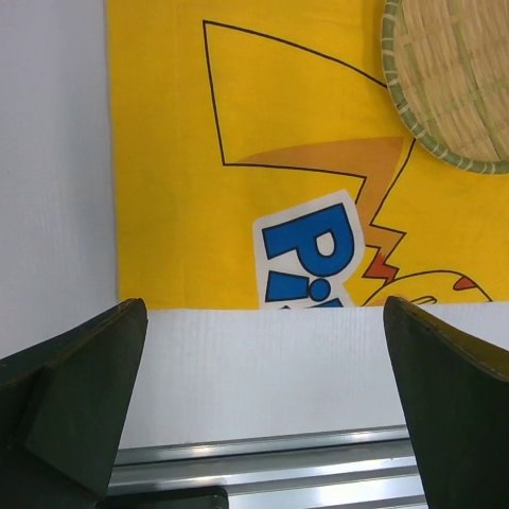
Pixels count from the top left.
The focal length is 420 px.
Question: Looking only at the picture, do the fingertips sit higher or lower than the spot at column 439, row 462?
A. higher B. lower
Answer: A

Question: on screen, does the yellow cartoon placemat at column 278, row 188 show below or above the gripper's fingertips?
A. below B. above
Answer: B

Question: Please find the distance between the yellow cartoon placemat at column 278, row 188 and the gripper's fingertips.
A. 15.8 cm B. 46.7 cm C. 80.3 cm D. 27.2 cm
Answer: A

